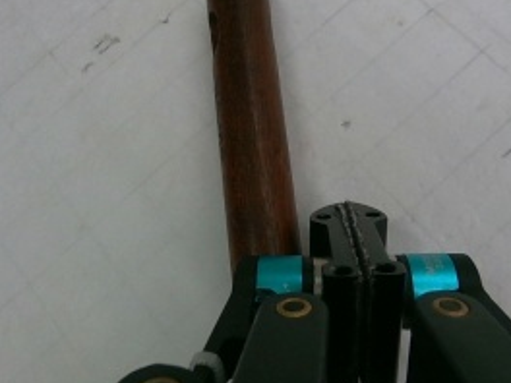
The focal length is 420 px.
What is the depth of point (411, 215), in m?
0.105
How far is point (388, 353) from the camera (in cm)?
7.9
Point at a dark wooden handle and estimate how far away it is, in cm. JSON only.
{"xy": [260, 204], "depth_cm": 9.0}
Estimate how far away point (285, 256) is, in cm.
8.7
